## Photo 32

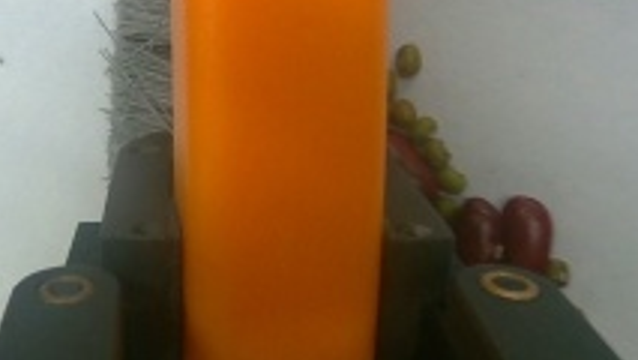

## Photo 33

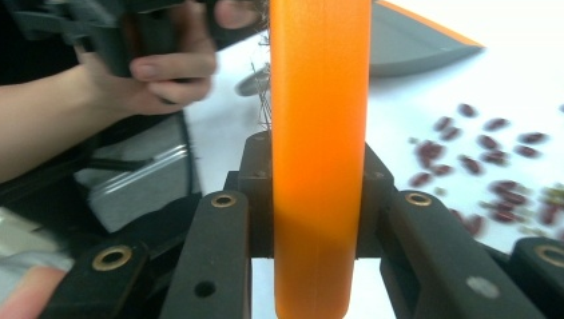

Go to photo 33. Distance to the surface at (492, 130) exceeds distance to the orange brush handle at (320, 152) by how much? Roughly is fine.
Around 182mm
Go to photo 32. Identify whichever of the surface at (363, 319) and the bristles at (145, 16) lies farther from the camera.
The bristles at (145, 16)
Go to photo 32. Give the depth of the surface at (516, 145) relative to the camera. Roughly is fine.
Around 114mm
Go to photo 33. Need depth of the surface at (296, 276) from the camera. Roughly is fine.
Around 71mm
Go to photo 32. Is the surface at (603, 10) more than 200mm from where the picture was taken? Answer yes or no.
No
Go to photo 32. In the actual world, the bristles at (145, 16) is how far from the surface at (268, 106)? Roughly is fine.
Around 65mm
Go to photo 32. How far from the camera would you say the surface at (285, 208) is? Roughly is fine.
Around 65mm
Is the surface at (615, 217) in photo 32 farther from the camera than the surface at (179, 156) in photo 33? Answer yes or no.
No
